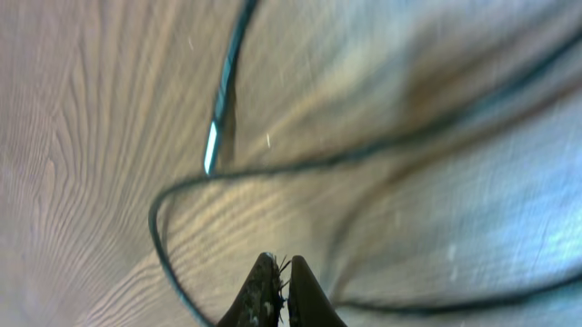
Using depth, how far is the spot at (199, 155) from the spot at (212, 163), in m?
0.009 metres

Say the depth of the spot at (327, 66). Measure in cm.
11.5 centimetres

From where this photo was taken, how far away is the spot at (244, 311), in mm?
60 millimetres

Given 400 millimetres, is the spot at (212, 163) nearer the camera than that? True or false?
true

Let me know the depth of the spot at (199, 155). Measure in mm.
165 millimetres

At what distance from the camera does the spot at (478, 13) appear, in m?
0.089 metres

